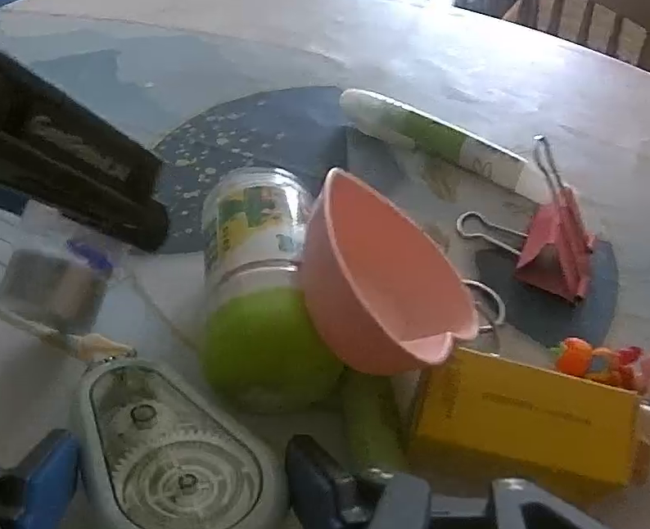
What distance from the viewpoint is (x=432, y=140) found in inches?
12.23

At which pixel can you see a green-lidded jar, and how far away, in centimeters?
(255, 277), 17.8 centimeters

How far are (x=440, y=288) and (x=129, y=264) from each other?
0.123 meters

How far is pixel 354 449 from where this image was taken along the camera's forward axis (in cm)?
17.5

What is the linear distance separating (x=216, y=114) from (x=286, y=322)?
0.662 feet

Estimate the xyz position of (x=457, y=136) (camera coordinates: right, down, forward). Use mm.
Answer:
(69, -65, 305)

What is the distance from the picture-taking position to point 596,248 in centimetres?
27.9

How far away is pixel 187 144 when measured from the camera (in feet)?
1.019

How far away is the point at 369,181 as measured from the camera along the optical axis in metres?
0.299

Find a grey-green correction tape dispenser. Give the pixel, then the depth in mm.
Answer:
(182, 472), 124 mm

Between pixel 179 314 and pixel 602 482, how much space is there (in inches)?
6.19

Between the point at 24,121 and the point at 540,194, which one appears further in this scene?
the point at 540,194

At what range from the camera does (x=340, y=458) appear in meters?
0.181

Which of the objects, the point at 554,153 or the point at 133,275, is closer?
the point at 133,275

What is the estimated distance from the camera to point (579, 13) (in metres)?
0.885

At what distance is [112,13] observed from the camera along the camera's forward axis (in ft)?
1.521

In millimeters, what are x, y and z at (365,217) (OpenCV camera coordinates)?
(13, -15, 191)

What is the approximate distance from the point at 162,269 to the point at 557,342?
0.160 meters

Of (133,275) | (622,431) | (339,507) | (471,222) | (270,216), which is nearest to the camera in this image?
(339,507)
